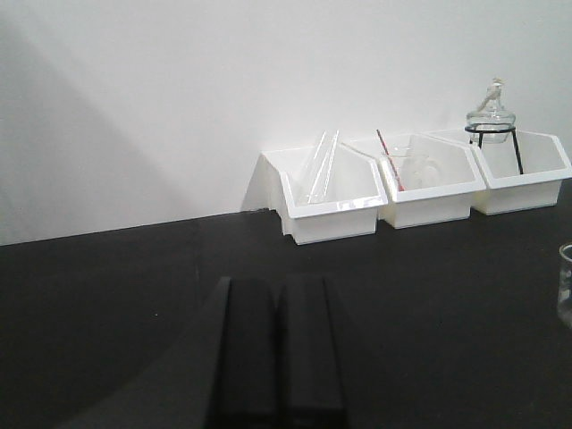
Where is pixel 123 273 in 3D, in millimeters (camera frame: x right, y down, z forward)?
(-214, 111, 623)

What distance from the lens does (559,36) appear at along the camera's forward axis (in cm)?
89.0

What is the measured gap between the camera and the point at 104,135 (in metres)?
0.76

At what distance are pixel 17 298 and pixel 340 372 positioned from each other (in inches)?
24.27

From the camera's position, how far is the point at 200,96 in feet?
2.56

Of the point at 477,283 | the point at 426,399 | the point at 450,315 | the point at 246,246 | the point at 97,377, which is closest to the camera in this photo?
the point at 426,399

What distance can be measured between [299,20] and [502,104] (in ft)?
1.49

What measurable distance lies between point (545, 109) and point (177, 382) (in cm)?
105.4

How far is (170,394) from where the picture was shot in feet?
0.23

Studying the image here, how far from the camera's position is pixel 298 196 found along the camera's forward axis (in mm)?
797

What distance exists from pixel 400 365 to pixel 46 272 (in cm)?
51.6

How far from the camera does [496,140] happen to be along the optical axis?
75.0 cm

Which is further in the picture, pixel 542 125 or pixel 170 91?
pixel 542 125

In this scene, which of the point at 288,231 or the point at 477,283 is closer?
the point at 477,283

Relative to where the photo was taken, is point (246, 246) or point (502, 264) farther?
point (246, 246)

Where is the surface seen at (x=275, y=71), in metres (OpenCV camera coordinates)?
(-0.001, -0.222, 0.795)

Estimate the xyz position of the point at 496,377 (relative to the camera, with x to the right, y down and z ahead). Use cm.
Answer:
(18.2, 15.1, 36.7)

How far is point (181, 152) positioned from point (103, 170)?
0.14 m

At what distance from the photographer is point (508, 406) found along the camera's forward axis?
0.34 metres

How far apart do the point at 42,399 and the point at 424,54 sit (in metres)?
0.80

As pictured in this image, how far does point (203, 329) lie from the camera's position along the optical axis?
0.299 feet

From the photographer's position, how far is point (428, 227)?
68.8 centimetres

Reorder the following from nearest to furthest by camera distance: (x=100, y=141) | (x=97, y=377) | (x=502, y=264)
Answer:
1. (x=97, y=377)
2. (x=502, y=264)
3. (x=100, y=141)
